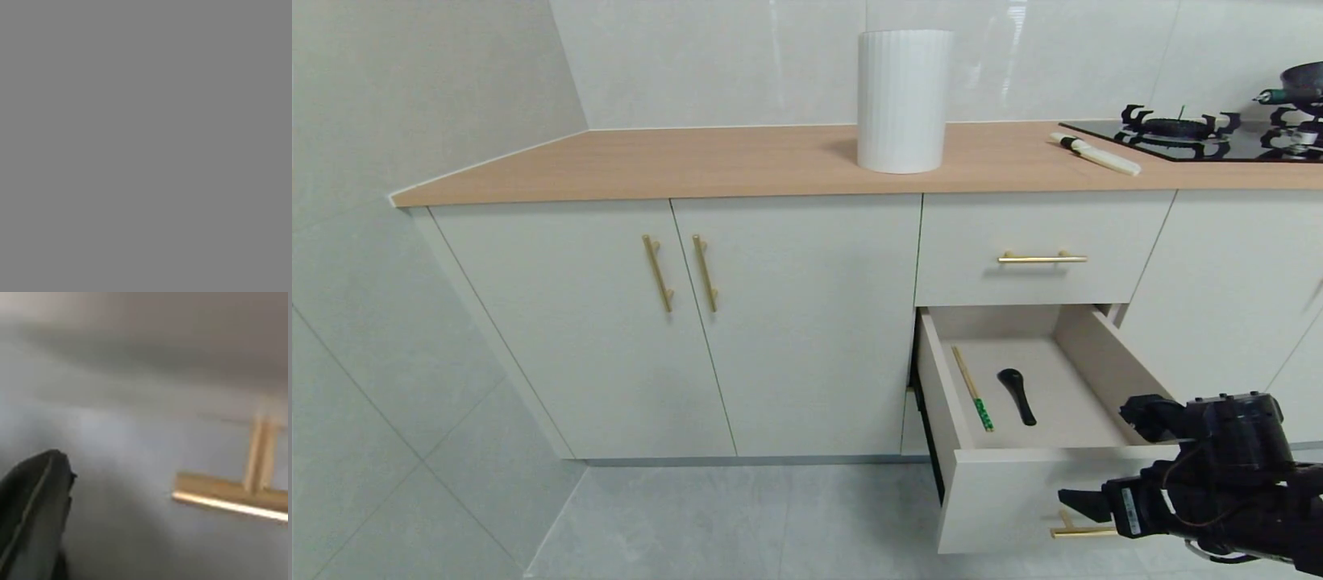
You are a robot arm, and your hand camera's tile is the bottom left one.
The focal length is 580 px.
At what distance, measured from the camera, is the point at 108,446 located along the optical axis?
0.68 meters

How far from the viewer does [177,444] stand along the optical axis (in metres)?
0.66

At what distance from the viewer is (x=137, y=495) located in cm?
66.5

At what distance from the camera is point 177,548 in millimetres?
648

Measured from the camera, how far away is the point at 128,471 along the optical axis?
671 mm

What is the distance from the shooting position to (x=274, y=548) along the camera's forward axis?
24.41 inches

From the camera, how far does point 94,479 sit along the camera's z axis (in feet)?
2.23
